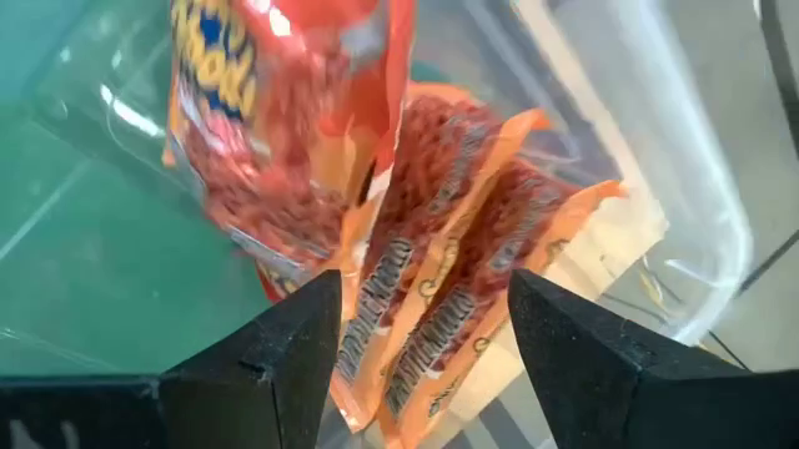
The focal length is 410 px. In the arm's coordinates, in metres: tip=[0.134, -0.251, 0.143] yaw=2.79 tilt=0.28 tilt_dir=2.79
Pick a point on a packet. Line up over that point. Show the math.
Packet: at (279, 56)
Going straight down, the gripper lands at: (379, 218)
Error right in the picture ≈ -0.035 m
Error up in the picture ≈ 0.061 m
Picture right, in the arm's axes = (cos(yaw), sin(yaw)) = (cos(2.79), sin(2.79)) = (-0.939, 0.344)
Picture up, in the arm's axes = (-sin(yaw), cos(yaw)) = (-0.344, -0.939)
Move = error right · picture right + error up · picture up = -0.035 · (-0.939, 0.344) + 0.061 · (-0.344, -0.939) = (0.012, -0.069) m
Target = tip + move = (0.134, -0.251) + (0.012, -0.069) = (0.146, -0.320) m
Distance to move = √(0.012² + (-0.069)²) = 0.070 m
Lined up before the move (within 0.02 m)? 0.070 ≥ 0.02, so no
